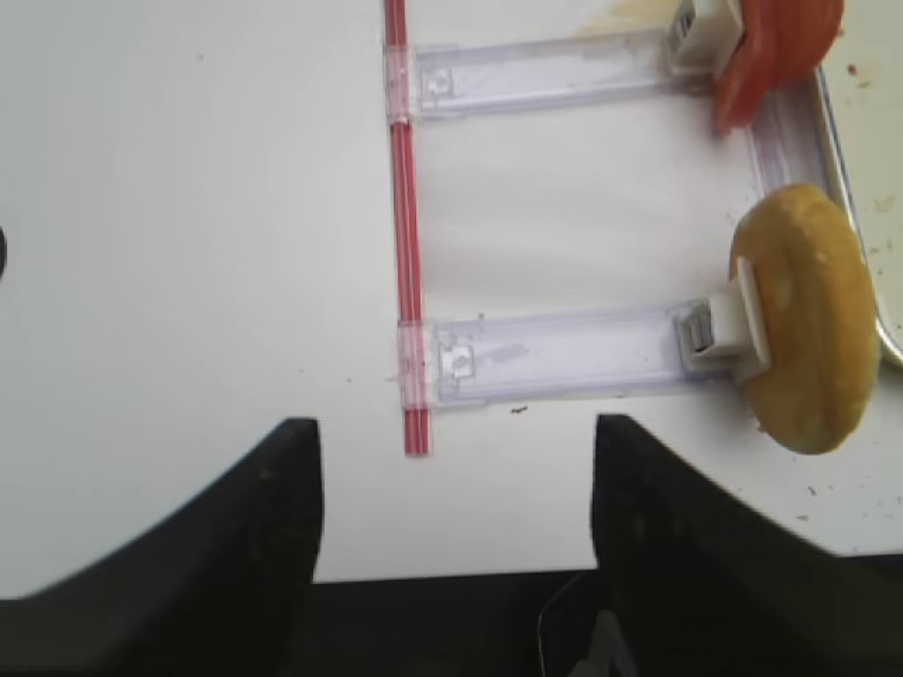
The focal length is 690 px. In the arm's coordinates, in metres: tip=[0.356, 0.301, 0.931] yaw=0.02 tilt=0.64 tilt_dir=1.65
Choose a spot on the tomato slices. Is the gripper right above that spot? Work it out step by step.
Tomato slices: pixel (778, 41)
Going straight down, the gripper lands at: (472, 478)
Gap right in the picture: about 0.125 m
Gap up in the picture: about 0.167 m
Picture right, in the arm's axes = (cos(yaw), sin(yaw)) = (cos(0.02), sin(0.02)) = (1.000, 0.020)
Picture up, in the arm's axes = (-sin(yaw), cos(yaw)) = (-0.020, 1.000)
Move = gap right * picture right + gap up * picture up = 0.125 * (1.000, 0.020) + 0.167 * (-0.020, 1.000) = (0.122, 0.170) m
New position = tip + move = (0.356, 0.301) + (0.122, 0.170) = (0.478, 0.471) m
Length of the move = sqrt(0.122^2 + 0.170^2) = 0.209 m
Lined up (within 0.02 m)? 0.209 >= 0.02, so no
